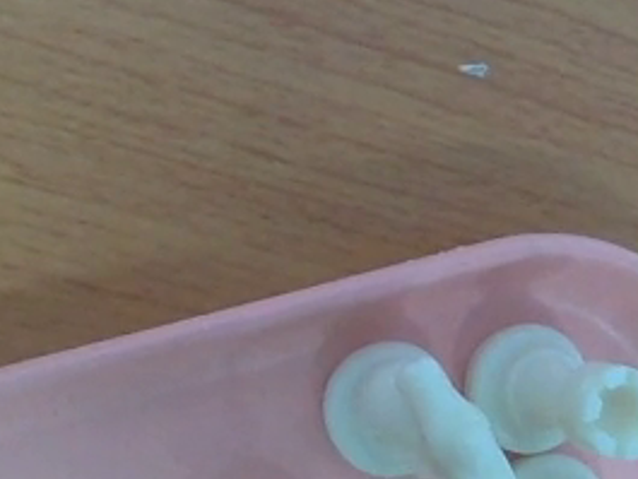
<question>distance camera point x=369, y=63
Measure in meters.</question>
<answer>I'd say 0.135 m.</answer>
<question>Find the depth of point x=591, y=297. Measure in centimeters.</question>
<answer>Looks like 13.5 cm.</answer>
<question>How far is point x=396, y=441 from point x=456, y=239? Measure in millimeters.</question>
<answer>About 33 mm.</answer>
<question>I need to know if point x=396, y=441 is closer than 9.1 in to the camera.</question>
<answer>Yes.</answer>
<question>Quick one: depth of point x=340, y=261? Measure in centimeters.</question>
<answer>That's 13.3 cm.</answer>
